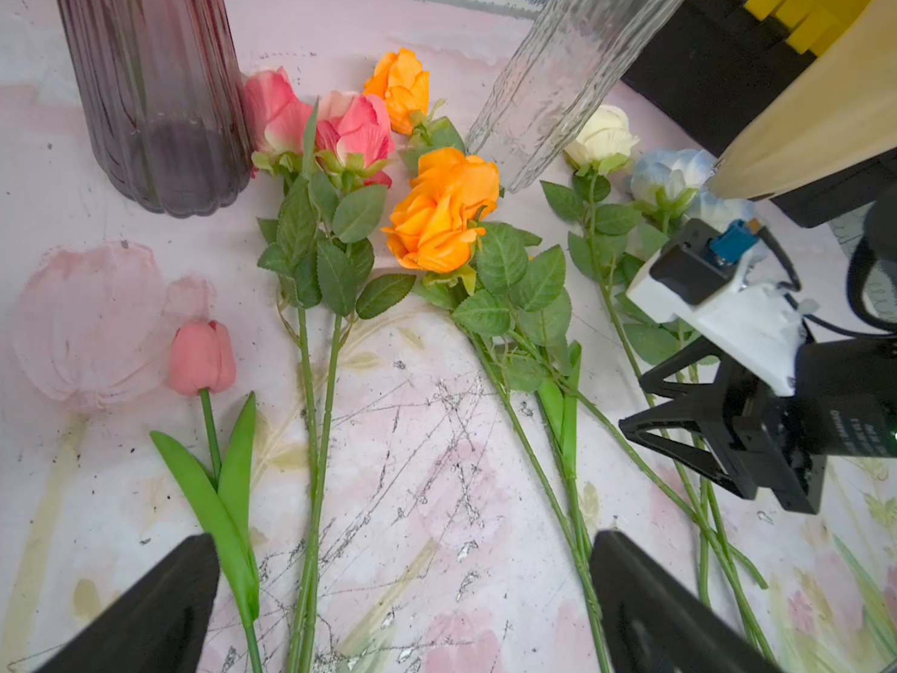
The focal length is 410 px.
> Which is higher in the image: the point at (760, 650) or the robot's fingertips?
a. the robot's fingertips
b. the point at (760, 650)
a
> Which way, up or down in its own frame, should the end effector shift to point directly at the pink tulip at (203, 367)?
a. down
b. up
a
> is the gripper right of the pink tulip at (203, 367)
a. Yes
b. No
a
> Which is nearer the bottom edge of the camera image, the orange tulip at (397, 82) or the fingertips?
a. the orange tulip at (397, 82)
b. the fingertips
b
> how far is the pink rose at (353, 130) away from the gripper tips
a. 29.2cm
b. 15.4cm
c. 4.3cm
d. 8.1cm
a
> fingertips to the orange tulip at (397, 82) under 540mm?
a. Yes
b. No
a
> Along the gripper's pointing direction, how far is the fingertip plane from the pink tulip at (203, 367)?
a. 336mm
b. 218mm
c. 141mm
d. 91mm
c
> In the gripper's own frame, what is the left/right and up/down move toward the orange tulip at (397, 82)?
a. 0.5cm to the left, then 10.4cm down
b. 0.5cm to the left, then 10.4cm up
b
